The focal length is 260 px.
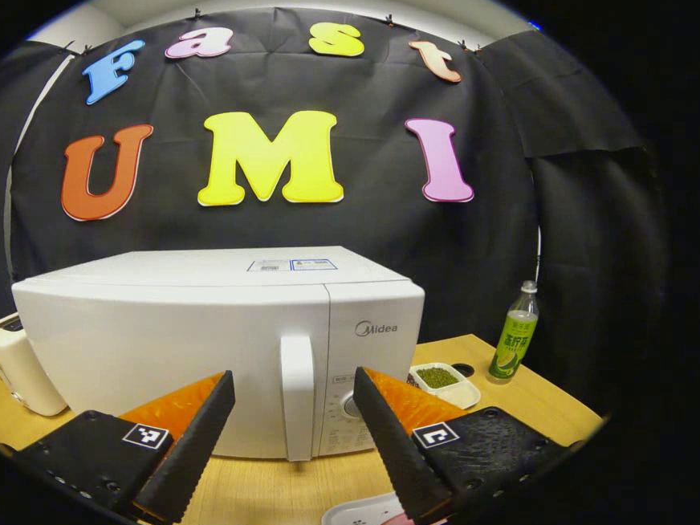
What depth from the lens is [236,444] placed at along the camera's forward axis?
0.575 feet

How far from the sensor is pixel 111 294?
123mm

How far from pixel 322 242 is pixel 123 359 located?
0.497m

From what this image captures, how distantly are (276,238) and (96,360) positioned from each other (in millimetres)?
477

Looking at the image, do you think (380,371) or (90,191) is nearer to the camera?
(380,371)

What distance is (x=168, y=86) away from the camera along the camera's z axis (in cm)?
40.9

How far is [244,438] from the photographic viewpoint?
0.175 metres

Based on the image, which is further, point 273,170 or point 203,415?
point 273,170

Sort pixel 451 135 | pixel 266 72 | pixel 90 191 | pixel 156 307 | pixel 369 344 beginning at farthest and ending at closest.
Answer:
pixel 451 135 > pixel 266 72 > pixel 90 191 > pixel 369 344 > pixel 156 307

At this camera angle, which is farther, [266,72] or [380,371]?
[266,72]

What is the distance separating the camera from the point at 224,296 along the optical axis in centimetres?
14.9

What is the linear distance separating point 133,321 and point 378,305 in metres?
0.174

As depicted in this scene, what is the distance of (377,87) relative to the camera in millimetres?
601

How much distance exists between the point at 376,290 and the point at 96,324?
0.216 m

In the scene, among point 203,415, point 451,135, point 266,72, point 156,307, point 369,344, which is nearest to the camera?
point 203,415

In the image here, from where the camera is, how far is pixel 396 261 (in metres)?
0.632

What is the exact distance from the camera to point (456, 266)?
26.34 inches

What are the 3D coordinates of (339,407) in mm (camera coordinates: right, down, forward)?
(-2, 137, 184)

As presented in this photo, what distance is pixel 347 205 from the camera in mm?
599

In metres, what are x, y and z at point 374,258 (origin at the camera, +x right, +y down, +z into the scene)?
(0.060, -0.010, 0.617)

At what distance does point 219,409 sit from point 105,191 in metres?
0.671

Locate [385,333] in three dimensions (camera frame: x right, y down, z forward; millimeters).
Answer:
(27, 57, 176)

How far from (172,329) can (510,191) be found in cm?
86.0
